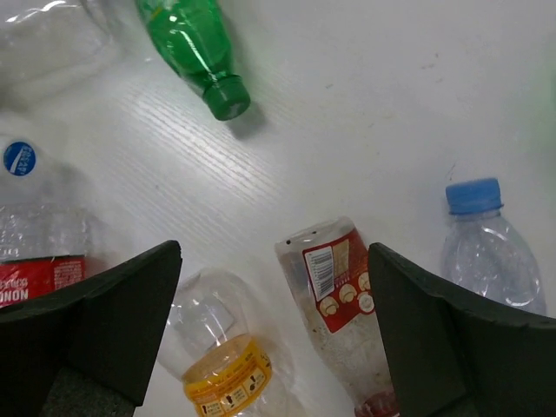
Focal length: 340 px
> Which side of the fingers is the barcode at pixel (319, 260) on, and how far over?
Right by 2.6 centimeters.
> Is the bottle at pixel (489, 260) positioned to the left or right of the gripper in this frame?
Right.
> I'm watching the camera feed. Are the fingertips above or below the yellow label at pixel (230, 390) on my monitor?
Above.
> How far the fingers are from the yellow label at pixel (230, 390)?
~11.3 centimeters.
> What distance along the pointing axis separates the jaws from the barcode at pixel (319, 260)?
~2.8 centimeters.
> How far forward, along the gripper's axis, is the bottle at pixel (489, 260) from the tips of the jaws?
~4.7 centimeters.
